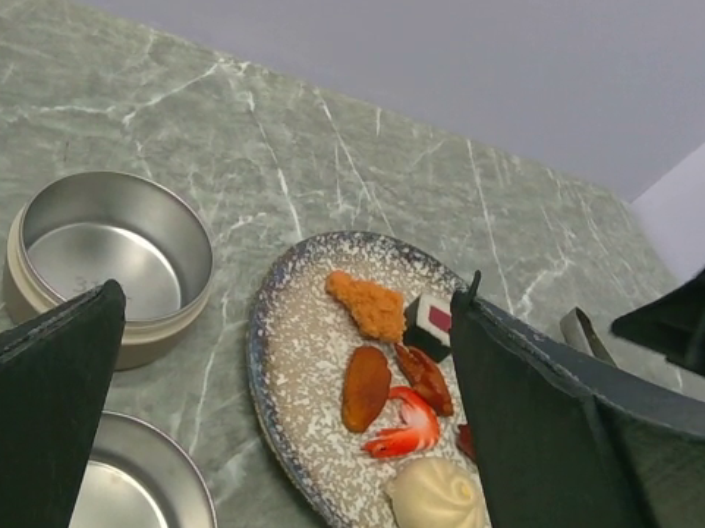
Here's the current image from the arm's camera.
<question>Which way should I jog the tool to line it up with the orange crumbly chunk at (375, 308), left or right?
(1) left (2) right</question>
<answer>(2) right</answer>
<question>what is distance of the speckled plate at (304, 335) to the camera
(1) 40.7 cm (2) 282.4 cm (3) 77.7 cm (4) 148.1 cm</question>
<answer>(1) 40.7 cm</answer>
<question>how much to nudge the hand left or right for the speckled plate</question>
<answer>right: 0.2 cm</answer>
